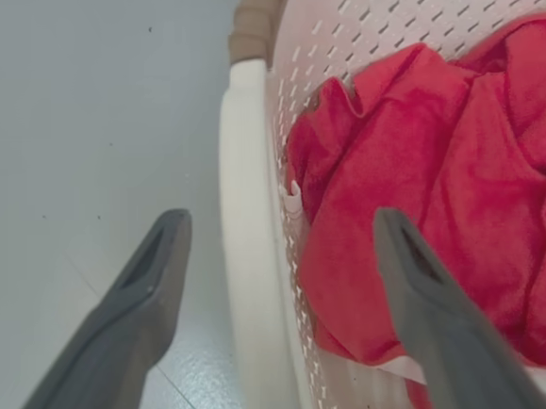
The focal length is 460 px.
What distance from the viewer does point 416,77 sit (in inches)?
6.98

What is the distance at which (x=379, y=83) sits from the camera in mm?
181

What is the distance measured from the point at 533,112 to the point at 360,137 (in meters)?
0.067

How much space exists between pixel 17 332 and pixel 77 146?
11.4 centimetres

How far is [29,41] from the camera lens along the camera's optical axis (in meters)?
0.294

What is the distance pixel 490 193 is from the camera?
169mm

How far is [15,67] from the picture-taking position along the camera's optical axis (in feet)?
0.962

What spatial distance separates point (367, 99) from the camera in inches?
7.14

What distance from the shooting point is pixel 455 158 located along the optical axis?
17.0 cm

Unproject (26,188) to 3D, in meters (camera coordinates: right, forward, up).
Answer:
(-0.150, 0.285, 0.010)

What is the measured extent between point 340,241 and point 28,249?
0.669 feet

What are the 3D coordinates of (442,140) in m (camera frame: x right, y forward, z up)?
(0.067, 0.179, 0.025)

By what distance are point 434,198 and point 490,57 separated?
69 mm

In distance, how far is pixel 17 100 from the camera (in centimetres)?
29.1

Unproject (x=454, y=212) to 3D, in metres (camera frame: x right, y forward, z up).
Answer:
(0.066, 0.168, -0.003)

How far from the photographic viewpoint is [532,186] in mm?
165

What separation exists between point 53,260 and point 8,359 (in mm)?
60

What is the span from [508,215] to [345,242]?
0.061 meters
